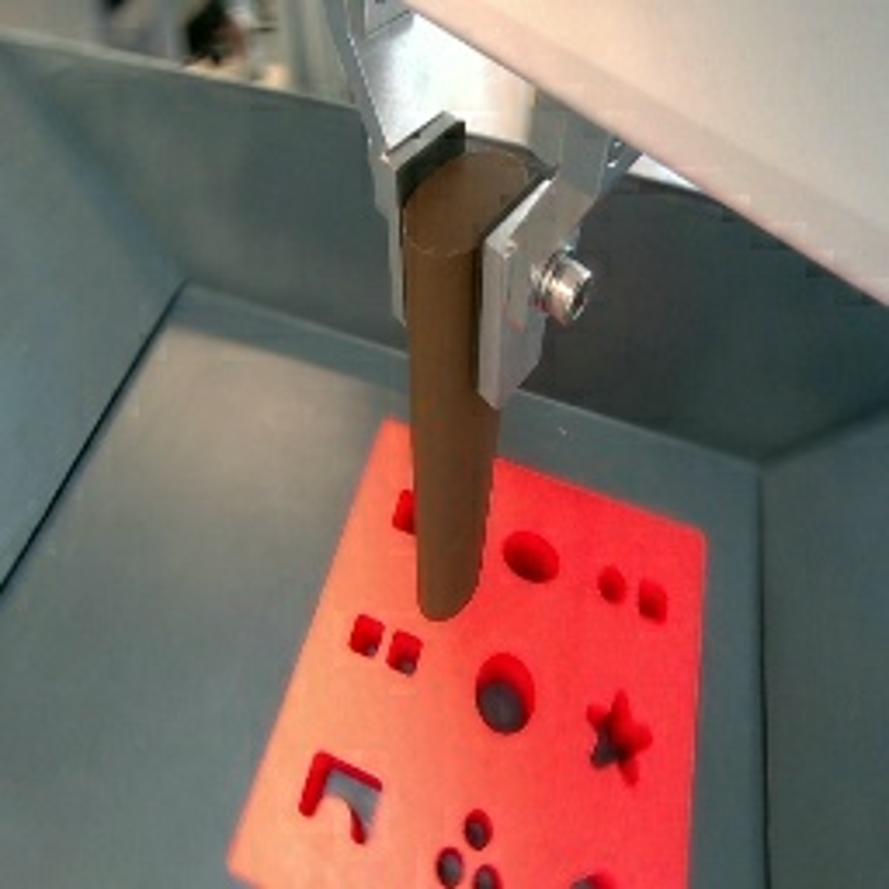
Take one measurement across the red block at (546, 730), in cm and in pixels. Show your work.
Actual size ~ 23.1 cm
Edges: (303, 647), (694, 781)
Size in the image = sqrt((694 - 303)**2 + (781 - 647)**2) = 413 px
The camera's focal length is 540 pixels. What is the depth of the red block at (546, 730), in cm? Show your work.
Distance = focal length * actual size / size in the image = 540 * 23.1 / 413 = 30.2 cm
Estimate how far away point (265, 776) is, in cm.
30.0
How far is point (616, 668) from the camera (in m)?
0.324
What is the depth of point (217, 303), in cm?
51.4
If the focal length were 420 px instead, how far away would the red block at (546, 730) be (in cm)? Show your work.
Distance = focal length * actual size / size in the image = 420 * 23.1 / 413 = 23.5 cm
